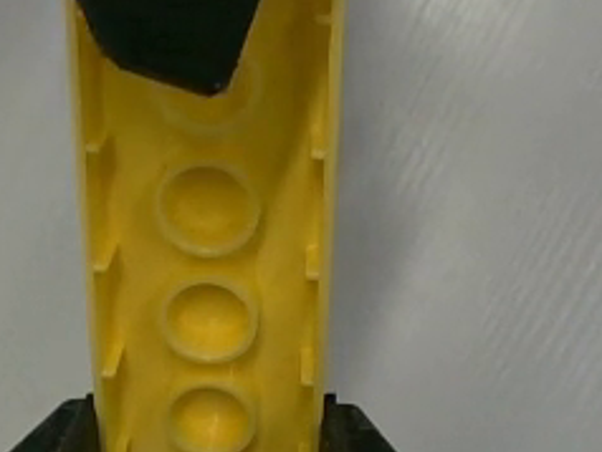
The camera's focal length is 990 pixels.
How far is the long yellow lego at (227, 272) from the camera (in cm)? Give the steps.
Real size ≈ 3.1 cm
Edges: (87, 272), (330, 272)
Size in the image = 330 - 87 = 243 px
Depth = focal length * real size / size in the image = 990 * 3.1 / 243 = 12.6 cm
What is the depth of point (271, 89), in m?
0.120
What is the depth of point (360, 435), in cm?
12.7
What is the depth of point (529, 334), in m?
0.323
